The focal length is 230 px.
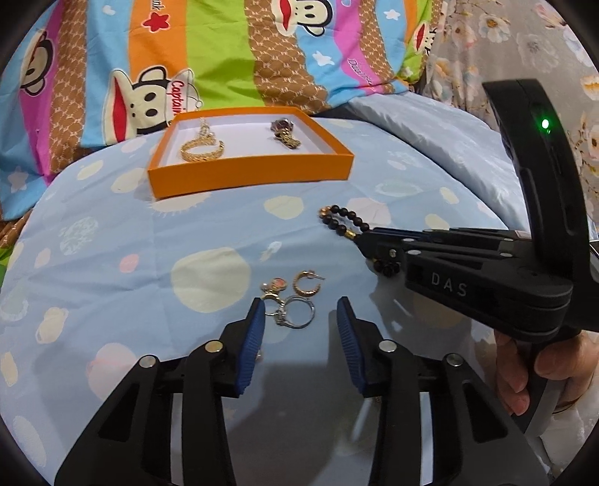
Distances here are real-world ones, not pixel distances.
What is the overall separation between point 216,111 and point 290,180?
21.6cm

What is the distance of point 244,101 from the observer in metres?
0.42

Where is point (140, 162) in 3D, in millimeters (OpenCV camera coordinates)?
(-206, -105, 236)

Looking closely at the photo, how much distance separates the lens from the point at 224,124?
0.33 metres

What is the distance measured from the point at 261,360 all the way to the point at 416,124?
49.3 cm

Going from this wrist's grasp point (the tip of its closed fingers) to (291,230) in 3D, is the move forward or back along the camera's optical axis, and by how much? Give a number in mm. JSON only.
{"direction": "forward", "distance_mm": 51}

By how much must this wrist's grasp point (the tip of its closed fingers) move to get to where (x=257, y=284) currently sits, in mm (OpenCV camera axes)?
(-27, -8, 14)

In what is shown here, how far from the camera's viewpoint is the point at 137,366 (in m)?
0.06

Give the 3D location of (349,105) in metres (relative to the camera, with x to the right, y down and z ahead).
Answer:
(0.120, -0.324, 0.465)

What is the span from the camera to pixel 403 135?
0.39m

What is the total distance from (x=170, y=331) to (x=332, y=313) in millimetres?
100

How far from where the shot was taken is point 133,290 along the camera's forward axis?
126 millimetres

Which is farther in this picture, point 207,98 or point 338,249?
point 207,98

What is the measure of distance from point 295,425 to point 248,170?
0.656 feet

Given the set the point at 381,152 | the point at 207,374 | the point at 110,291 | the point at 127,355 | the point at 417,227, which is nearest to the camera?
the point at 207,374

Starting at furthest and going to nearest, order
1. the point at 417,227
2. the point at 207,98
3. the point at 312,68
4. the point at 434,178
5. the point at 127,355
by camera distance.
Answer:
the point at 312,68 → the point at 207,98 → the point at 434,178 → the point at 417,227 → the point at 127,355

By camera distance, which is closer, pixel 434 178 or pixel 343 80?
pixel 434 178

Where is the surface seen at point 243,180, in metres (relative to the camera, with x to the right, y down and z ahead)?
(-0.053, -0.058, 0.208)

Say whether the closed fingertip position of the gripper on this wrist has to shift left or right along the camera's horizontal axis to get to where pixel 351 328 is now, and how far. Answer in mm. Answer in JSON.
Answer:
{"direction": "right", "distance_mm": 23}

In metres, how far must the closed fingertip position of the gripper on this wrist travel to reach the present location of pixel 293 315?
0.01

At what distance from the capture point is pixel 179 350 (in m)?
0.11

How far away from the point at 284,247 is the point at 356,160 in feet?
0.61

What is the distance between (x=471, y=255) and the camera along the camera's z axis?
87mm

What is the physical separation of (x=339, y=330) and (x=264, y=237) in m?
0.09

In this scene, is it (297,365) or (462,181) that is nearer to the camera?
(297,365)

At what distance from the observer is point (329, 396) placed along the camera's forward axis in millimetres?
102

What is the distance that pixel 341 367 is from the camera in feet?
0.38
